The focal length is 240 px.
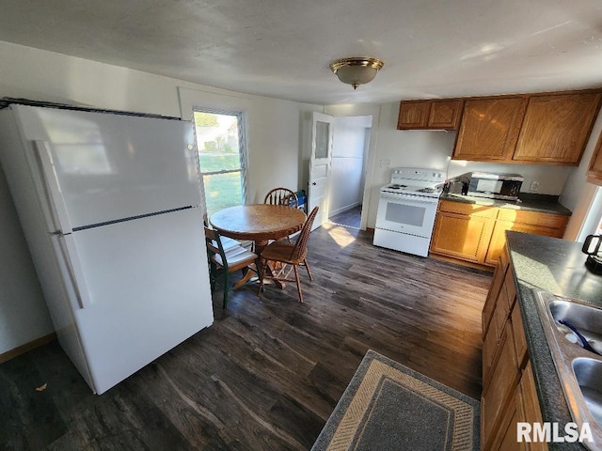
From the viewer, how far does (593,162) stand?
6.14 ft

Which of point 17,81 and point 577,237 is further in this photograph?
point 577,237

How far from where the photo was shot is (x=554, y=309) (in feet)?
3.78

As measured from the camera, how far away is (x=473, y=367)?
180cm

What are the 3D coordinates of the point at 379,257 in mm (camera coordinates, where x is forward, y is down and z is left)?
(3465, 460, -1113)

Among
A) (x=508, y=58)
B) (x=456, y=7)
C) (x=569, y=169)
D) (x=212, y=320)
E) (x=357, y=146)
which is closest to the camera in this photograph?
(x=456, y=7)

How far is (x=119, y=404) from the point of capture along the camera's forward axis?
150 cm

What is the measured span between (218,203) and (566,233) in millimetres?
3934

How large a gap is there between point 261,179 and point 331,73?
1.77 metres

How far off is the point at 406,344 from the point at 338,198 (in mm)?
3773

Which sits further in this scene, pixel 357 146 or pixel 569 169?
pixel 357 146

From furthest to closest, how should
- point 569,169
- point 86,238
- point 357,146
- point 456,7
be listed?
1. point 357,146
2. point 569,169
3. point 86,238
4. point 456,7

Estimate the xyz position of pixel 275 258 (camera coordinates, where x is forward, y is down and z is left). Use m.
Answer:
(2.45, 0.33, 0.26)

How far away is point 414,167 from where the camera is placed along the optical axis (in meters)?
3.76

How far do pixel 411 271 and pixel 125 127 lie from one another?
3.19 metres

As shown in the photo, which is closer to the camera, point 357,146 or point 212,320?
point 212,320

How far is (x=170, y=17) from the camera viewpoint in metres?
1.09

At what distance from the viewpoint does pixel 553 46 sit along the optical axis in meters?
1.34

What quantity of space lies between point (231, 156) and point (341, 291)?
2121mm

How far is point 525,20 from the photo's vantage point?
1.06 m

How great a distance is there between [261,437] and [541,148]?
382 centimetres

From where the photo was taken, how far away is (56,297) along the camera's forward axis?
5.08 feet

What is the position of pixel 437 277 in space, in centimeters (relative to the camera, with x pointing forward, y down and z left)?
(301, 64, -168)
